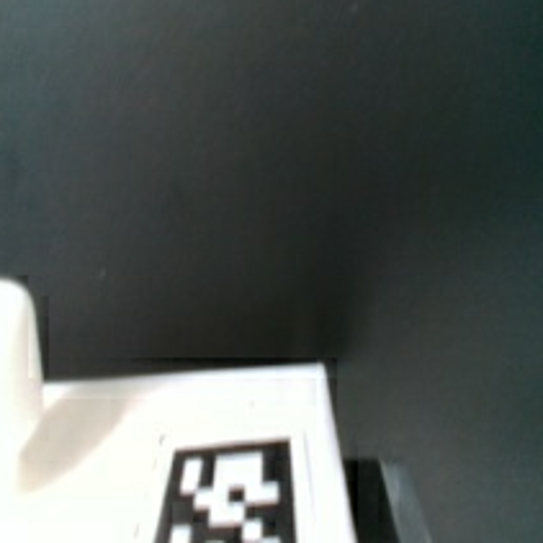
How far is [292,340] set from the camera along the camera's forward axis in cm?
10.1

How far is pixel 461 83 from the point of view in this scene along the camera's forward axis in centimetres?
9.2

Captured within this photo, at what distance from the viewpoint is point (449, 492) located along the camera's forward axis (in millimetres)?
108

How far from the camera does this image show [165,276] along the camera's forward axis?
0.098 meters

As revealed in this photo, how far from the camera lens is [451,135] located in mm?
94

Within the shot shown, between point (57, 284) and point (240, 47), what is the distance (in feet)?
0.175

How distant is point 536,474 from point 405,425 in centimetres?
3.7

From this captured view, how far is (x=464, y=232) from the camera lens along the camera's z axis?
97 mm

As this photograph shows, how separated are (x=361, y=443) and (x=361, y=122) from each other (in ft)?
0.152

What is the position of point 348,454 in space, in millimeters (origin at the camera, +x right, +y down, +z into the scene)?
(20, 27, 106)

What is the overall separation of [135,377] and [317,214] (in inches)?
1.98

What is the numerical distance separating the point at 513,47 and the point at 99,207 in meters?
0.097

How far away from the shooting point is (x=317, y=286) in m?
0.099

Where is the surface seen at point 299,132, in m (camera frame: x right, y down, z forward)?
(0.007, -0.018, 0.093)

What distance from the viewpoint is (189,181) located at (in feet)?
0.310

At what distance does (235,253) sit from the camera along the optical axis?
0.097 m

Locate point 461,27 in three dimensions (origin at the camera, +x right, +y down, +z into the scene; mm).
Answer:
(43, -31, 90)
